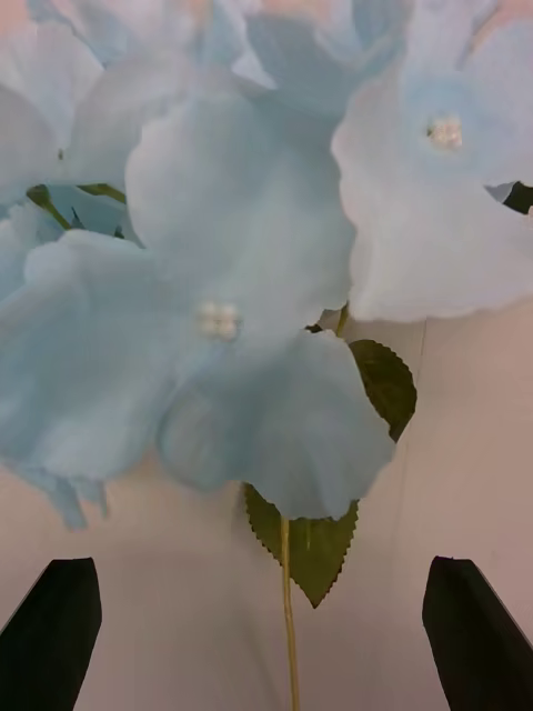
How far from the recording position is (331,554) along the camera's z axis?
15.9 centimetres

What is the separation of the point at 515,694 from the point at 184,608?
131 mm

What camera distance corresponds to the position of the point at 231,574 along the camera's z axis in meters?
0.174

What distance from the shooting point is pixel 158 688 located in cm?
17.3

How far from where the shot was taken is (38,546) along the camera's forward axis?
0.525 ft

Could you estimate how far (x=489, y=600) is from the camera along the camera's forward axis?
0.291ft

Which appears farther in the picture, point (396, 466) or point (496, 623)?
point (396, 466)

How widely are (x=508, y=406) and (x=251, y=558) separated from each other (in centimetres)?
12.7

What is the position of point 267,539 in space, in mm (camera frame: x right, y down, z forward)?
(1, 70, 164)

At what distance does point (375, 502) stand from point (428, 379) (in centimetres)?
5.6

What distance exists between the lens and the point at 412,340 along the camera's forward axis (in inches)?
7.01

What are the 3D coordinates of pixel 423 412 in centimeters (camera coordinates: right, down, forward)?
(6.7, 2.4, 18.2)

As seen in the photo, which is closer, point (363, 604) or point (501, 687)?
point (501, 687)

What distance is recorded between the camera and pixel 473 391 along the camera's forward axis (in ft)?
0.608

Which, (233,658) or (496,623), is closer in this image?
(496,623)

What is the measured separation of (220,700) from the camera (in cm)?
17.8

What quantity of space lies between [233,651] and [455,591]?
0.398 ft

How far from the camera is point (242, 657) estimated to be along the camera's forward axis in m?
0.178

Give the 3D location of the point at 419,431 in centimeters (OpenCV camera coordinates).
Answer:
(6.5, 3.2, 18.3)

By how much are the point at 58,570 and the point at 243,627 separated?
0.351ft

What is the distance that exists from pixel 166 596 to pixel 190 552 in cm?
2.0
